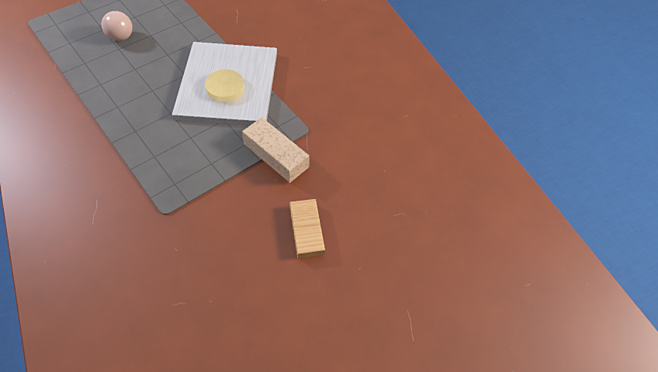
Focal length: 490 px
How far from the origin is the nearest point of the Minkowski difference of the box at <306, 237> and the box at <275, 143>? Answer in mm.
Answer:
32 millimeters
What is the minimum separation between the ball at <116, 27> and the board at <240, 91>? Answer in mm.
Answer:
87 millimeters
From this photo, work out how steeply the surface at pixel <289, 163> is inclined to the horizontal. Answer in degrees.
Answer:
0°
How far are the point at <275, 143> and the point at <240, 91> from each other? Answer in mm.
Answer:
103 millimeters
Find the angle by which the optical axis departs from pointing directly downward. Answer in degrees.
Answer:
33°
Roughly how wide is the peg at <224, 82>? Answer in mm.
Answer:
49 millimeters
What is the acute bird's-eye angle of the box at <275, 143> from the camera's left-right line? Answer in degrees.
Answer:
43°
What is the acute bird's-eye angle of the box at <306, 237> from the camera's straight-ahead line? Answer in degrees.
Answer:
15°
